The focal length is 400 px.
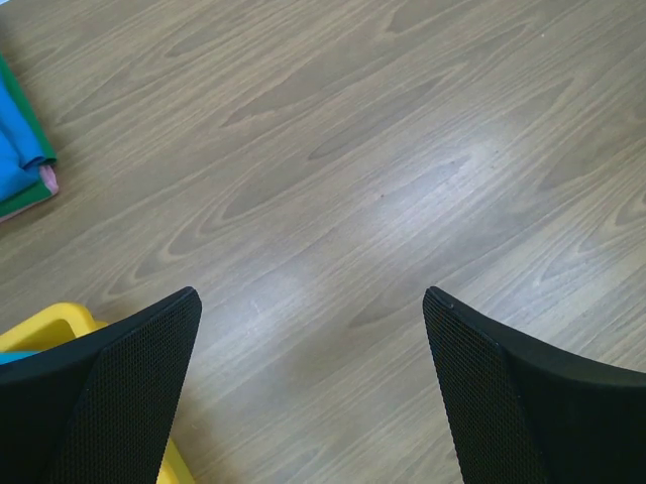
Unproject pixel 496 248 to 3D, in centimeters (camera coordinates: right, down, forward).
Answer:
(15.7, 0.1, 36.3)

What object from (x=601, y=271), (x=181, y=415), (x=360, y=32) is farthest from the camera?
(x=360, y=32)

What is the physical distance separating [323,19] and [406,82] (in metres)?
0.107

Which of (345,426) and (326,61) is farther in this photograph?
(326,61)

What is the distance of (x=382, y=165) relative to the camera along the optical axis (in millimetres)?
374

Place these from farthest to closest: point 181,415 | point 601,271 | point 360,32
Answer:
point 360,32 > point 601,271 > point 181,415

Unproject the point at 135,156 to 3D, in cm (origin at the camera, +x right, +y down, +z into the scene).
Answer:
(-17.9, -8.5, 36.9)

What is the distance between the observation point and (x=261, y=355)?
0.342 meters

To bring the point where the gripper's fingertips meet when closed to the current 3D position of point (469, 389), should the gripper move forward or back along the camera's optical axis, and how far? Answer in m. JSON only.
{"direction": "back", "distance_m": 0.047}

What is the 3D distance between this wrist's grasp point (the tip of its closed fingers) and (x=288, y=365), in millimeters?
212

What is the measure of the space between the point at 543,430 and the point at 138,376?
0.305 ft

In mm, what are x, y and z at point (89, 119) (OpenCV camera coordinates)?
(-226, -123, 374)

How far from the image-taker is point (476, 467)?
0.099 metres

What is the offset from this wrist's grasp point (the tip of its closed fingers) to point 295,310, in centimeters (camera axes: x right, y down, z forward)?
(-2.1, 3.9, 20.0)

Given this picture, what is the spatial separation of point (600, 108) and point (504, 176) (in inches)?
4.97

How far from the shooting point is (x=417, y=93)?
0.387m

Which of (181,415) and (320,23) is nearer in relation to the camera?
(181,415)

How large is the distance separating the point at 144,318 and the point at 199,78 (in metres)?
0.340

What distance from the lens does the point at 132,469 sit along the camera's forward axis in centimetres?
9.9

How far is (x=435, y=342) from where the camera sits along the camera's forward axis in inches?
5.32

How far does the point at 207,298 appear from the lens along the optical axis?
0.349 metres

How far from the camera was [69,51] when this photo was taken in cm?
38.5

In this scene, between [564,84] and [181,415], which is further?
[564,84]

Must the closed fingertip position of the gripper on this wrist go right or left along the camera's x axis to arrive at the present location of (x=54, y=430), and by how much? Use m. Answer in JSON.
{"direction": "left", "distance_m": 0.044}

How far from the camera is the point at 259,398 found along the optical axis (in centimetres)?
33.6

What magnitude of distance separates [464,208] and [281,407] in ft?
0.800

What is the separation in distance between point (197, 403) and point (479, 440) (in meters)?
0.292
